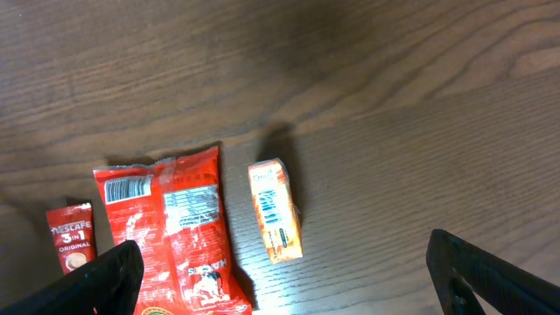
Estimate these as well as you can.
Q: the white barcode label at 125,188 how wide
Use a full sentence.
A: The span of the white barcode label at 125,188 from edge to edge is 19 mm.
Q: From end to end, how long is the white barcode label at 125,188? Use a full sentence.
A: The real-world length of the white barcode label at 125,188 comes to approximately 40 mm.
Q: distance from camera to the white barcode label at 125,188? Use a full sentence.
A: The distance between the lens and the white barcode label at 125,188 is 235 mm.
